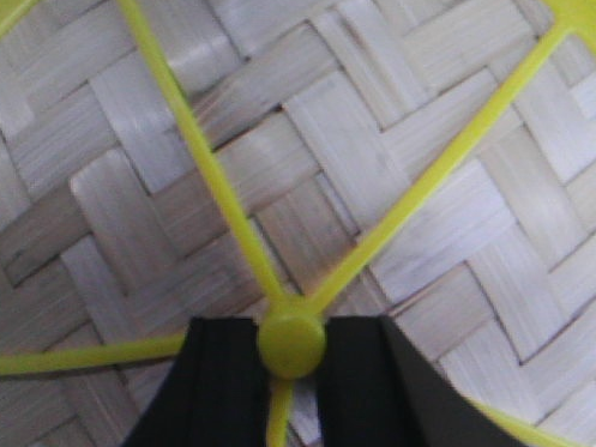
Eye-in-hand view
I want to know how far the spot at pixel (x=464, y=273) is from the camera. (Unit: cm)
approx. 12.8 centimeters
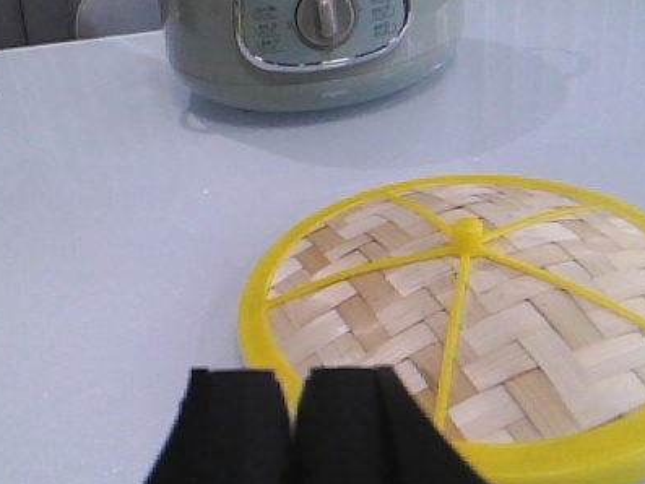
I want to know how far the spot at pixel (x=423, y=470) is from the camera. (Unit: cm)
approx. 8.8 centimeters
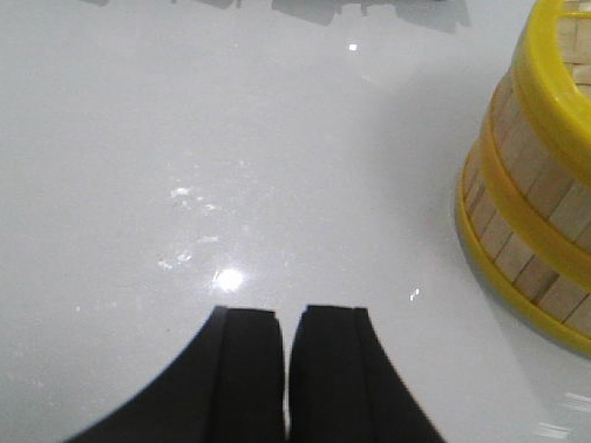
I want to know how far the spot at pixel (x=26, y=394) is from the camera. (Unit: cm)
approx. 31.9 centimeters
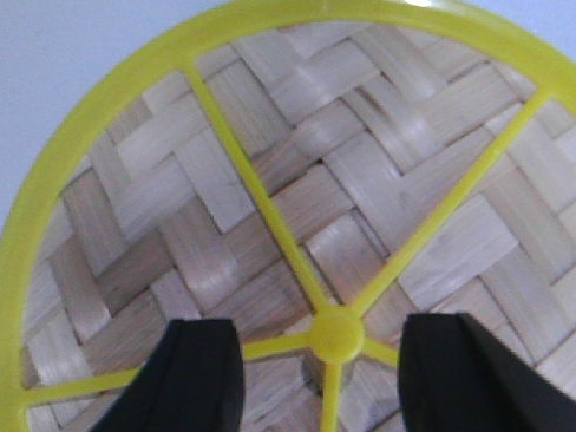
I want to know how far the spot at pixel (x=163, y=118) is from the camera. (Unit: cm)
approx. 16.8 centimeters
